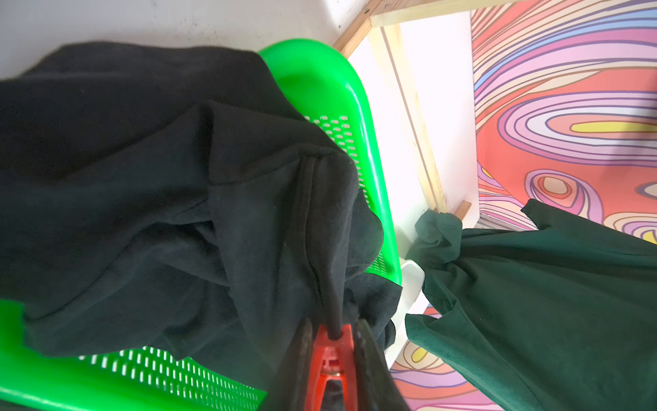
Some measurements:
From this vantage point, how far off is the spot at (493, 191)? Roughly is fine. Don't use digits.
Seventy-eight centimetres.
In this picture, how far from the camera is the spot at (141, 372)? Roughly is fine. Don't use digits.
Sixteen centimetres.
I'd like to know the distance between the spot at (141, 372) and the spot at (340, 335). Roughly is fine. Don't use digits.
Seventeen centimetres.
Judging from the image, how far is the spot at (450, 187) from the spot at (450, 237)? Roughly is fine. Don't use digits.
Fifteen centimetres.
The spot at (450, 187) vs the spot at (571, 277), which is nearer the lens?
The spot at (571, 277).
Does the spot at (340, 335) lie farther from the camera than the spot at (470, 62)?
No.
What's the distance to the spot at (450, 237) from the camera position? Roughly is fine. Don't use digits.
Fifty-three centimetres.
